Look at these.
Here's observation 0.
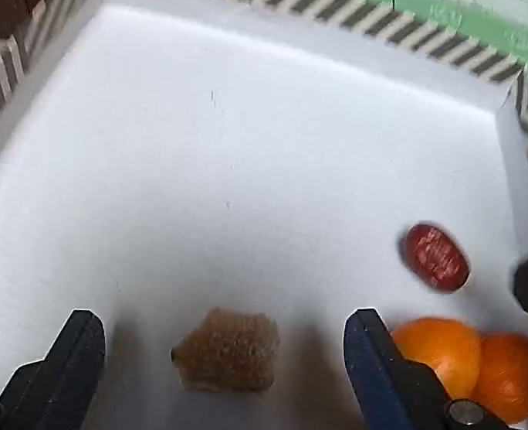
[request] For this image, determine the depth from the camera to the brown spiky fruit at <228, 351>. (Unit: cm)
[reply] 12.9
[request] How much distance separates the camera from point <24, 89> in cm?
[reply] 16.6
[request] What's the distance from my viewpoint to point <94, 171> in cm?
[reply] 17.0
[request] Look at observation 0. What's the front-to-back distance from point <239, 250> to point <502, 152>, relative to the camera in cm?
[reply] 5.5
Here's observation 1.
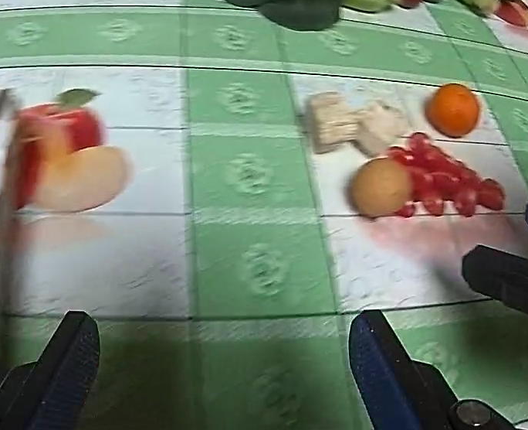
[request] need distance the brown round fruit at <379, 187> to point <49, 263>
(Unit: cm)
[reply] 14.3
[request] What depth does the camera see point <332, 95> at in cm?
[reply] 22.3
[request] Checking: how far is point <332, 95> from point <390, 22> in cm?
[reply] 13.7
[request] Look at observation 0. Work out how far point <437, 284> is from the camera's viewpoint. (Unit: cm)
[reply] 16.5
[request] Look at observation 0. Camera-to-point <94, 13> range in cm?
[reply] 21.2
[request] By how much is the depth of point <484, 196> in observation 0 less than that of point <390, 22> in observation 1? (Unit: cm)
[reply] 11.4
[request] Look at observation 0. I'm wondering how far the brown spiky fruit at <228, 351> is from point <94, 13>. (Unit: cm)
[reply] 17.8
